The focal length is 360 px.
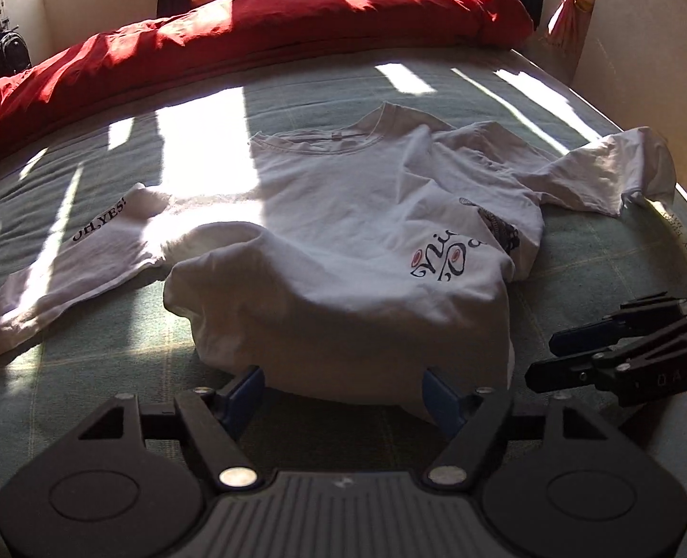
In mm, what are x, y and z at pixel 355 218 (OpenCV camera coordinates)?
(12, -61, 355)

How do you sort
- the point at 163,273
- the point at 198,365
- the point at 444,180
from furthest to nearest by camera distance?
the point at 444,180
the point at 163,273
the point at 198,365

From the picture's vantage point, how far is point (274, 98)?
0.560 metres

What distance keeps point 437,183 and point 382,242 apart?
0.093 metres

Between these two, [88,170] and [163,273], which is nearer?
[163,273]

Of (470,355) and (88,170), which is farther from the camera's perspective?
(88,170)

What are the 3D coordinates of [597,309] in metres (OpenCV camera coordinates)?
(0.258, 0.029, 0.293)

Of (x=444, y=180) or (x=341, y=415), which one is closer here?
(x=341, y=415)

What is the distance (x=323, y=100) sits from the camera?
54.5 cm

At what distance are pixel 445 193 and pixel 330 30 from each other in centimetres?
64.2

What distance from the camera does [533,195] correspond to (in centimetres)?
36.0

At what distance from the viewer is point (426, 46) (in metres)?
0.764

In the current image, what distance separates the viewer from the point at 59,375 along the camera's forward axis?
24.6cm

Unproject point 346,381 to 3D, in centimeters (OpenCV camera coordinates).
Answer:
(0.2, 6.0, 20.1)

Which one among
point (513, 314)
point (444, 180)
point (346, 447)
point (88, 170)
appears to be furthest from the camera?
point (88, 170)

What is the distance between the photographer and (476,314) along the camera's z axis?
17.2 cm

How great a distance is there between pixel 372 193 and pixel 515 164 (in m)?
0.211

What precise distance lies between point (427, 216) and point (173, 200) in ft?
0.976

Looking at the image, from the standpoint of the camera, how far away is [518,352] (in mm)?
269

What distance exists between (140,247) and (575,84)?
2.212 metres

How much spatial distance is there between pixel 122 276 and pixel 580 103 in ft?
3.188

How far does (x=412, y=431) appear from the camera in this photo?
23.4 centimetres

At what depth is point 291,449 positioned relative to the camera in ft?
0.735
